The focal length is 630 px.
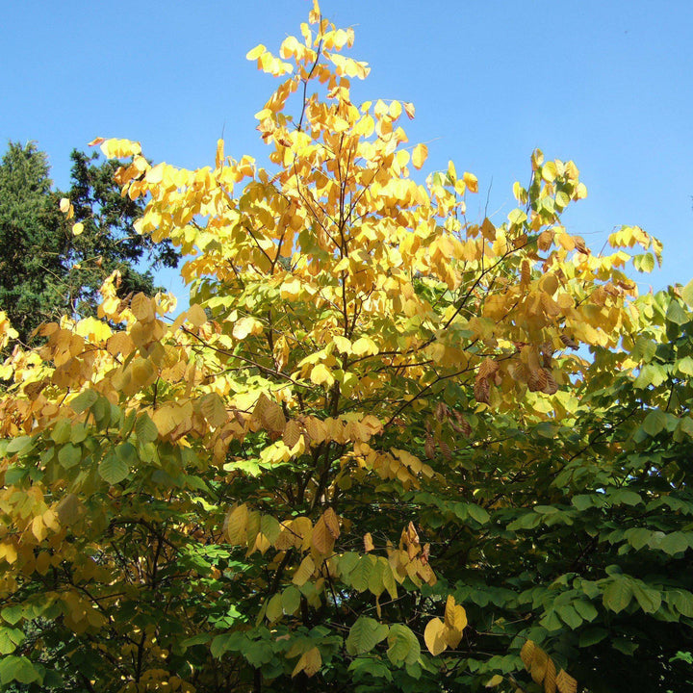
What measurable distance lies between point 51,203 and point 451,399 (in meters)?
18.2

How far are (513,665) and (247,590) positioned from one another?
74.6 inches

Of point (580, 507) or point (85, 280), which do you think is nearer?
point (580, 507)

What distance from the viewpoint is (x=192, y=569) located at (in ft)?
12.2

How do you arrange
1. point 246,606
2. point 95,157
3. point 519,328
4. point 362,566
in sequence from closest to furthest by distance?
point 362,566
point 519,328
point 246,606
point 95,157

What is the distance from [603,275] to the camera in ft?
11.0

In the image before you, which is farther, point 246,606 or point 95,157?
point 95,157

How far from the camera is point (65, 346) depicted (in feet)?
6.85

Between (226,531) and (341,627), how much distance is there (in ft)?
2.98

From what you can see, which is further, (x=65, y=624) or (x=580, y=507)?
(x=65, y=624)

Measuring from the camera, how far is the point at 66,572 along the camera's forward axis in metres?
3.55

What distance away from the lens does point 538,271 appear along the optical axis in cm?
330

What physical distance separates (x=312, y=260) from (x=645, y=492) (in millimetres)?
1985

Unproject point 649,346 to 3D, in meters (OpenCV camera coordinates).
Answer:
(1.25, 0.00, 2.59)

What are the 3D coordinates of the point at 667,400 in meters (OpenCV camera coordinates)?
(1.61, 0.27, 3.15)

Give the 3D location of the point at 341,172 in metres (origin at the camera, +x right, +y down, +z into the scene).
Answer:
(-0.02, -0.81, 2.92)

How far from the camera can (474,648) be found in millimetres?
2900

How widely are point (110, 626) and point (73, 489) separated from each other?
2052 mm

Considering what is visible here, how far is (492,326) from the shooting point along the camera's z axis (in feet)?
7.61

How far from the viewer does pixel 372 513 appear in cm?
365

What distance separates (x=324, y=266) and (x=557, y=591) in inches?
68.6

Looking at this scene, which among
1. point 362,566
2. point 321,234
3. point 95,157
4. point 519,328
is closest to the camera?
point 362,566

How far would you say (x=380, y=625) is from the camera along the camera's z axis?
1.96 metres
